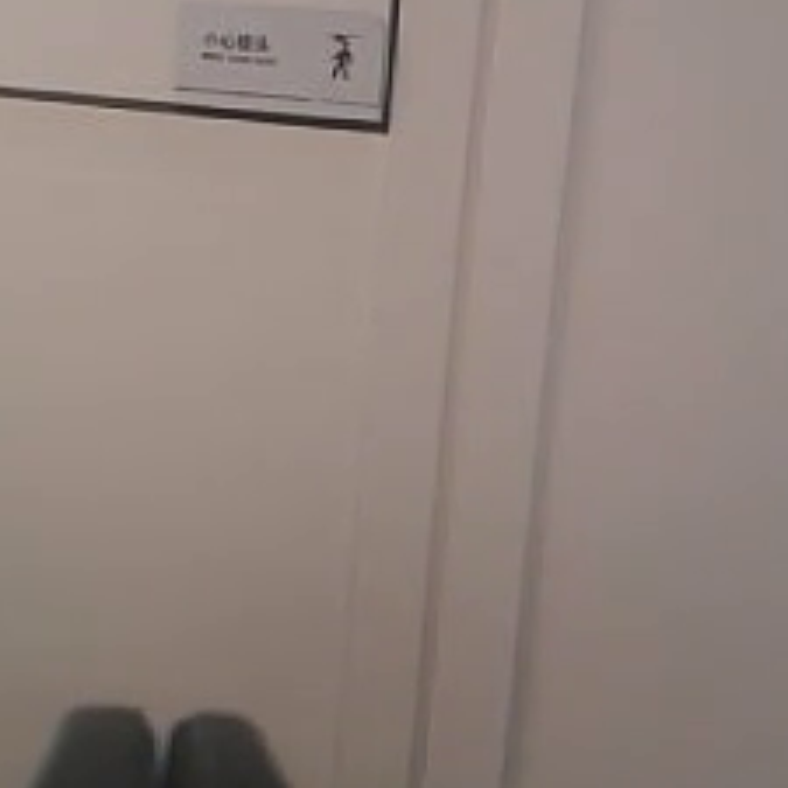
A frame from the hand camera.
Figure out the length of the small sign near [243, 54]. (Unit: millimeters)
Roughly 151 millimeters
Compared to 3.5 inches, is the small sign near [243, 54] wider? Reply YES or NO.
NO
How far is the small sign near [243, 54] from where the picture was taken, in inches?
Roughly 47.1 inches
